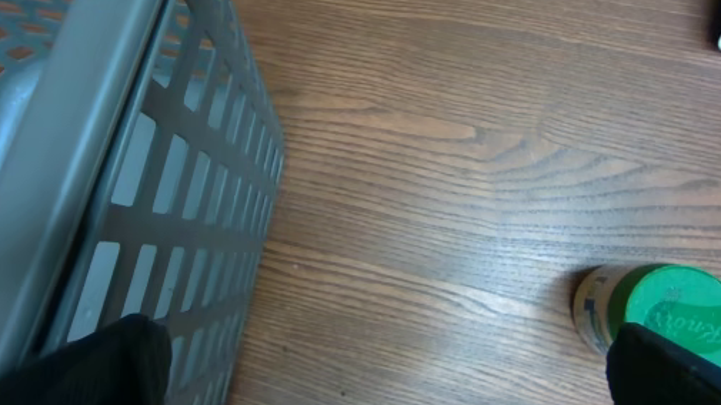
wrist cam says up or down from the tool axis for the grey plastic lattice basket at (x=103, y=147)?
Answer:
up
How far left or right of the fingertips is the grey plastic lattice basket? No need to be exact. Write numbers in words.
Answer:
left: five centimetres
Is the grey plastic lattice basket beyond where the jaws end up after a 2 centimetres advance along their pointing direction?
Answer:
no
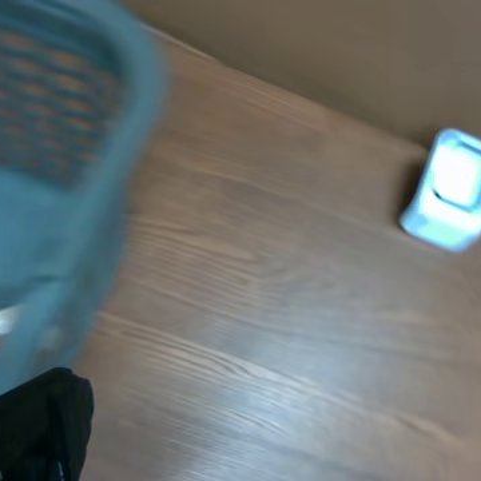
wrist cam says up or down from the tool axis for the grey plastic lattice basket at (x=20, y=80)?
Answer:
up
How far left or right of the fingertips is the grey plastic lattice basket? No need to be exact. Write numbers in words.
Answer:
left: twenty centimetres
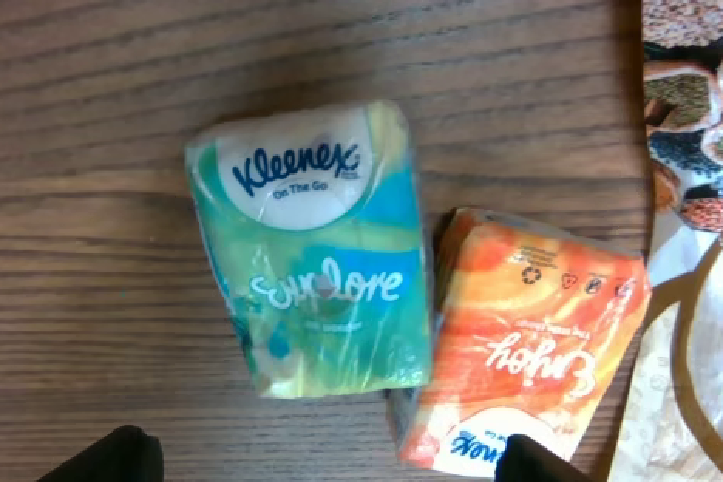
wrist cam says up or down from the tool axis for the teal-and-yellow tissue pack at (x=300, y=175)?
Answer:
up
